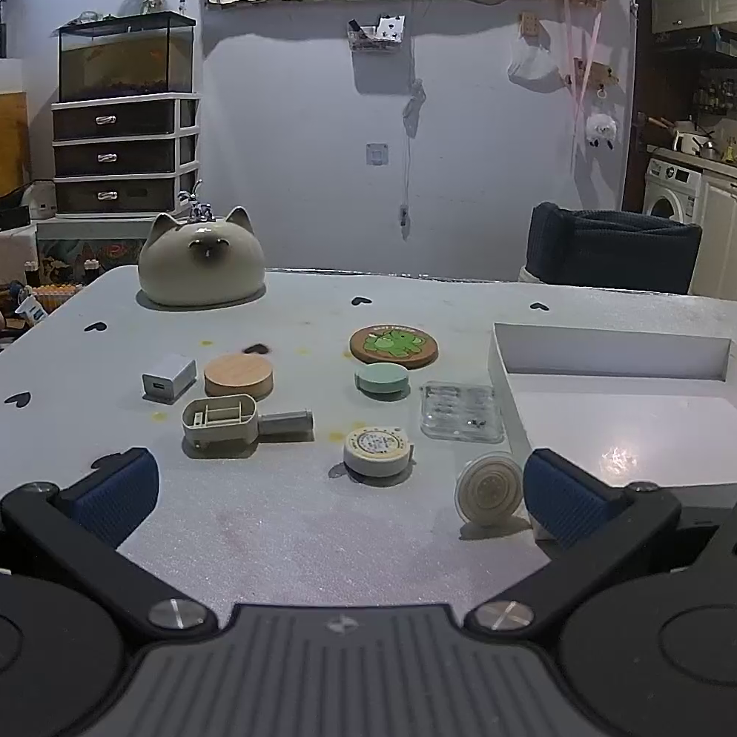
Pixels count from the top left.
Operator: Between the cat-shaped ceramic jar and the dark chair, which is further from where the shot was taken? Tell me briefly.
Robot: The dark chair, by depth.
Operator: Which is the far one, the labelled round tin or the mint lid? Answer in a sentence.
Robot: The farther one is the mint lid.
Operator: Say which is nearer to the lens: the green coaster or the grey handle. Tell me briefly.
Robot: Should be the grey handle.
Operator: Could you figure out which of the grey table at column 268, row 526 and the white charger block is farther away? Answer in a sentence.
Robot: The farther one is the white charger block.
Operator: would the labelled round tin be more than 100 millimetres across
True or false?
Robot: false
